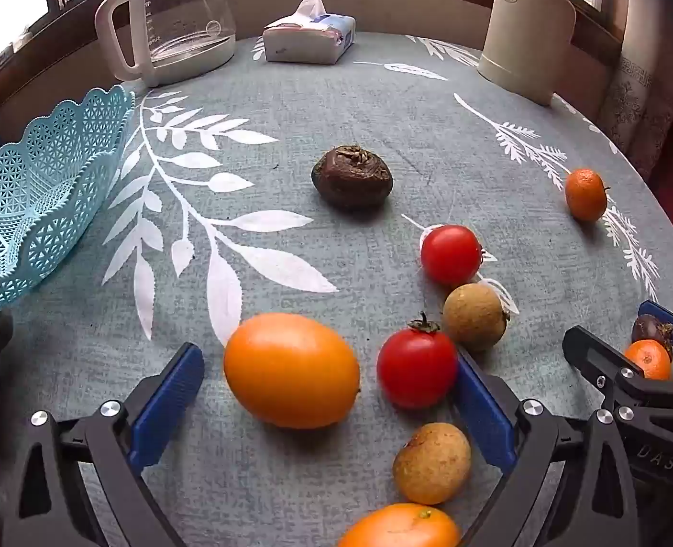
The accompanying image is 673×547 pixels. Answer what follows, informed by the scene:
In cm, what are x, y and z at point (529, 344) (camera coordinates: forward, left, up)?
(11.4, -9.1, -3.4)

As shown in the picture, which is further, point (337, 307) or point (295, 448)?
point (337, 307)

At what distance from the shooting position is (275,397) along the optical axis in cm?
7.7

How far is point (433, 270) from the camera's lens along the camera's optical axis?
0.122 meters

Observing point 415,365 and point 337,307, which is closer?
point 415,365

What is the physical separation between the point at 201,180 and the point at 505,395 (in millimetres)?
191

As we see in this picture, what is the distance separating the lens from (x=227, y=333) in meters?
0.114

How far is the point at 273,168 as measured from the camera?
17.1 cm

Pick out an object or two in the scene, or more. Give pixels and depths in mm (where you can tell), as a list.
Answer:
- dark water chestnut [352,177]
- tissue pack [308,38]: 257 mm
- oval orange-yellow fruit [292,370]: 78 mm
- red cherry tomato [417,367]: 91 mm
- light blue lattice basket [36,191]
- cream jug [526,23]

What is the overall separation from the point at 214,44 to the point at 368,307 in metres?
0.393

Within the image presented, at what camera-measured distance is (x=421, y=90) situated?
24.0 cm

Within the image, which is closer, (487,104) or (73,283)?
(73,283)

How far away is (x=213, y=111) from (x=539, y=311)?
281 millimetres

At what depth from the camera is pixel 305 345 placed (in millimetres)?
82

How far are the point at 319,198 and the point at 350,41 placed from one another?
328 mm

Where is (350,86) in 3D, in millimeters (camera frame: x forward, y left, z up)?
(235, -15, 175)

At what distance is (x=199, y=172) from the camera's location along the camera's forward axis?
16.9 cm

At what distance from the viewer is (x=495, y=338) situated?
0.103 meters
